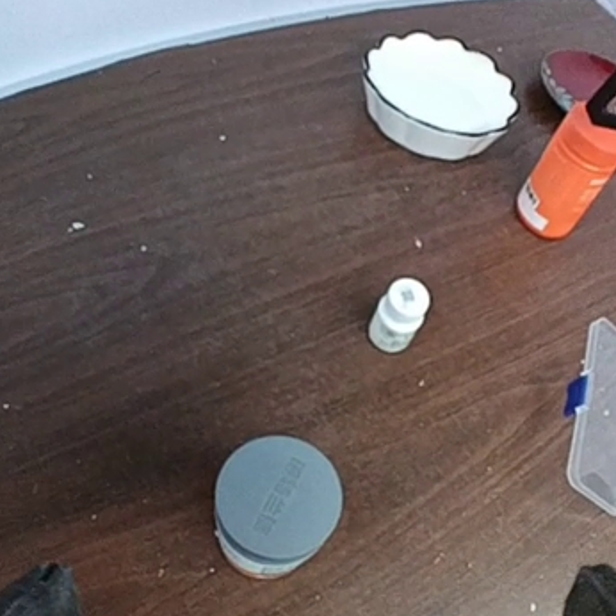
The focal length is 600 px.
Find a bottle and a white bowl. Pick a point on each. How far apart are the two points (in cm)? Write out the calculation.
Bottle: pixel (581, 155), depth ≈ 39.1 cm
White bowl: pixel (438, 97), depth ≈ 50.1 cm
Offset across the image ≈ 11.1 cm
Depth offset = 50.1 - 39.1 = 11.0 cm
Distance = sqrt(offset across the image^2 + depth offset^2) = sqrt(11.1^2 + 11.0^2) = 15.6 cm
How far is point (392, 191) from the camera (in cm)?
46.9
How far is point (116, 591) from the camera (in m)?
0.292
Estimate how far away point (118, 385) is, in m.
0.355
